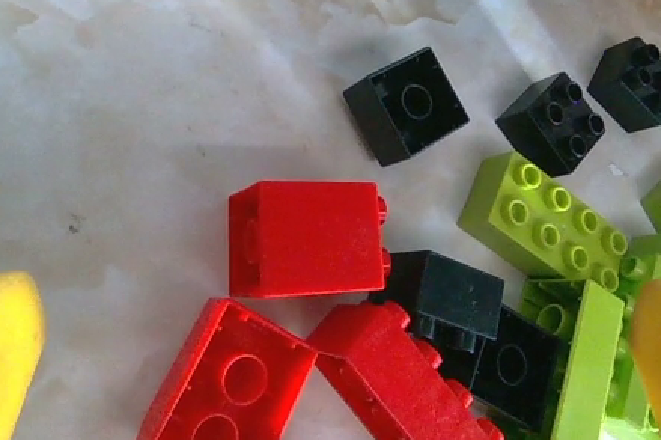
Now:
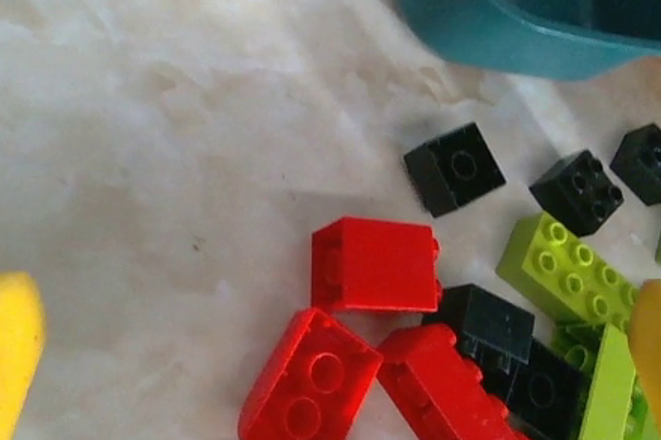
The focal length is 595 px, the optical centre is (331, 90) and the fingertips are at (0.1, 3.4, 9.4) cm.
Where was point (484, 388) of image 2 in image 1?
[442, 375]
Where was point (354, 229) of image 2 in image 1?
[275, 196]
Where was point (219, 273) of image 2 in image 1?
[105, 258]
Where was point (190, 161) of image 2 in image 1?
[60, 117]
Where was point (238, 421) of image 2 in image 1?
out of view
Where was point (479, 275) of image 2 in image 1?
[438, 229]
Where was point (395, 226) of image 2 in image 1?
[329, 187]
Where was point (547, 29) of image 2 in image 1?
out of view
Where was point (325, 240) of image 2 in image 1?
[244, 207]
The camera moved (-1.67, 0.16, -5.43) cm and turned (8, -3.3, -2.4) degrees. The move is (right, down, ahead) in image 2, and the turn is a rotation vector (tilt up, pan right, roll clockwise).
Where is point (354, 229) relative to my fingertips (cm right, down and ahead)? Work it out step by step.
Match in image 1: (275, 196)
Lens distortion: small
With the camera's turn undone = (275, 196) rotated by (-8, 3.3, 2.4) degrees = (302, 282)
Disparity in y = 282 - 229 = 53 px
Pixels from centre = 282 - 90 = 192 px
Depth = (focal length * move down - pixels from centre * move ahead) / disparity = (595 * 0.16 - 192 * (-5.43)) / 53 = (95.2 - (-1042.56)) / 53 = 1137.76 / 53 = 21.5 cm
Right of the camera = (x - centre x) * depth / focal length = (354 - 331) * 21.5 / 595 = 0.8 cm
Down from the camera = (y - centre y) * depth / focal length = (229 - 90) * 21.5 / 595 = 5.0 cm
Offset = (right, down, depth) - fingertips = (0.8, 5.0, 21.5) - (0.1, 3.4, 9.4) = (0.7, 1.6, 12.1) cm
Between the fingers? no
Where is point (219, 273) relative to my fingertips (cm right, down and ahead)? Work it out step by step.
Match in image 1: (105, 258)
Lens distortion: small
With the camera's turn undone = (105, 258) rotated by (-8, 3.3, 2.4) degrees = (125, 338)
Disparity in x = 125 - 219 = -94 px
Pixels from centre = 125 - 331 = -206 px
Depth = (focal length * move right - pixels from centre * move ahead) / disparity = (595 * (-1.67) - (-206) * (-5.43)) / (-94) = (-993.65 - 1118.58) / (-94) = -2112.23 / (-94) = 22.5 cm
Right of the camera = (x - centre x) * depth / focal length = (219 - 331) * 22.5 / 595 = -4.2 cm
Down from the camera = (y - centre y) * depth / focal length = (273 - 90) * 22.5 / 595 = 6.9 cm
Offset = (right, down, depth) - fingertips = (-4.2, 6.9, 22.5) - (0.1, 3.4, 9.4) = (-4.3, 3.5, 13.1) cm
Between the fingers? no
